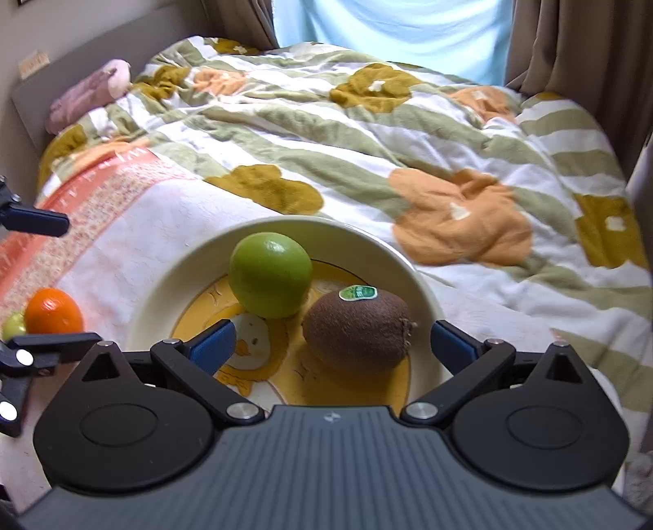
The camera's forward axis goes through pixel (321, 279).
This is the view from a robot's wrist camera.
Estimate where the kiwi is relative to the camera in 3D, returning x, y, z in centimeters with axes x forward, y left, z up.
(14.9, -1.6, -4.2)
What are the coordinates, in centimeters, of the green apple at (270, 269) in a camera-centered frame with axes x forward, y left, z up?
(17.2, 3.4, -1.1)
